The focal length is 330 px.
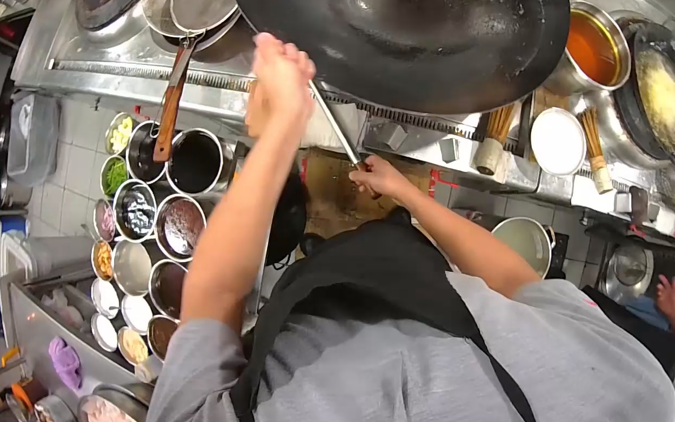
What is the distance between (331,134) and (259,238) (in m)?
0.417

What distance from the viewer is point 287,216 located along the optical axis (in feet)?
4.837

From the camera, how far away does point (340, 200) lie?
5.609 feet

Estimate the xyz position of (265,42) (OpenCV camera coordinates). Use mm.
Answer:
(-102, -225, 402)

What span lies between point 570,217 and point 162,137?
1871mm

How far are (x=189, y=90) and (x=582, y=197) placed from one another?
1.144 metres

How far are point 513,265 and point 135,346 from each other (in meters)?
0.988

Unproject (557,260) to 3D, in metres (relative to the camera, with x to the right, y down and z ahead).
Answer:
(1.187, 0.292, 1.518)

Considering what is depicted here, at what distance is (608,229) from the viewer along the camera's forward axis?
1347 mm

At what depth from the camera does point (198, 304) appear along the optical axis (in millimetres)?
354

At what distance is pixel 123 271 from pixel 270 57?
73.8 centimetres

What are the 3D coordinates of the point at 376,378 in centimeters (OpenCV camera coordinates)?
(2.3, 11.2, 20.1)

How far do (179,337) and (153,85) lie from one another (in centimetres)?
85.4

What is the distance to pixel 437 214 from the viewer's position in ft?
1.749

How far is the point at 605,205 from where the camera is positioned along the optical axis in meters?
0.724

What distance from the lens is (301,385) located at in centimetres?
21.0

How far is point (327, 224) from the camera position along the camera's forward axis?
5.179 ft

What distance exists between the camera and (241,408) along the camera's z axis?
0.198 m
